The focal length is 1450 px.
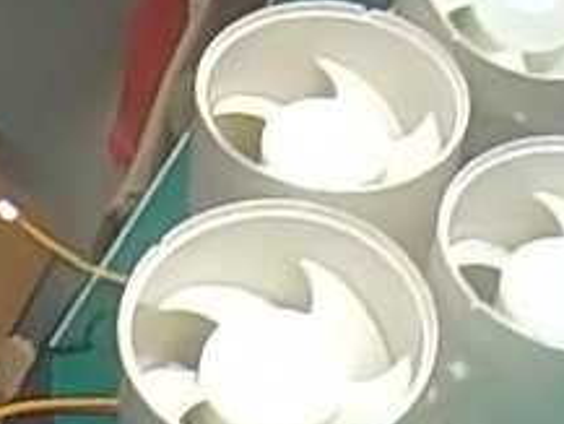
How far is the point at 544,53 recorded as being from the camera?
0.999ft

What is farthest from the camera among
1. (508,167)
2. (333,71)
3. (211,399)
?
(333,71)

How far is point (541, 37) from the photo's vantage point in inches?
11.94

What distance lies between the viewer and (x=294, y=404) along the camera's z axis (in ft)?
0.792

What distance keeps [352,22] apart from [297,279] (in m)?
0.059

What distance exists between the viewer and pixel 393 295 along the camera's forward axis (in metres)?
0.260

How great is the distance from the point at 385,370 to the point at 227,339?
2.8 centimetres

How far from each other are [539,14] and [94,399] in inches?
4.76

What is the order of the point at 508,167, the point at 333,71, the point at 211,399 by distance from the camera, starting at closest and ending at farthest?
1. the point at 211,399
2. the point at 508,167
3. the point at 333,71

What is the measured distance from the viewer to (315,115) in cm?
29.2

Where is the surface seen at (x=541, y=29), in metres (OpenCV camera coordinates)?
(0.054, -0.038, 0.303)

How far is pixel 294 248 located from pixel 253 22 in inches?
2.18

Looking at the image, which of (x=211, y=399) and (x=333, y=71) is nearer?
(x=211, y=399)

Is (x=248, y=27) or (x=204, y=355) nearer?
(x=204, y=355)

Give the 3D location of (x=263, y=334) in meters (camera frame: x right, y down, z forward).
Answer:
(-0.003, 0.021, 0.252)

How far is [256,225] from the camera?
0.251m

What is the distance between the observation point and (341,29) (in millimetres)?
290

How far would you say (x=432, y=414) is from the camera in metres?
0.269

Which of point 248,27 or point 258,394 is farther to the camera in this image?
point 248,27

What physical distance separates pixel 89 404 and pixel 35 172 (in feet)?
3.287

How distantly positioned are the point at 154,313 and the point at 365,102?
71 mm

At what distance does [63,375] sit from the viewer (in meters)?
0.289

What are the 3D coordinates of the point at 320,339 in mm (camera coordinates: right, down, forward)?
(7, 22, 249)
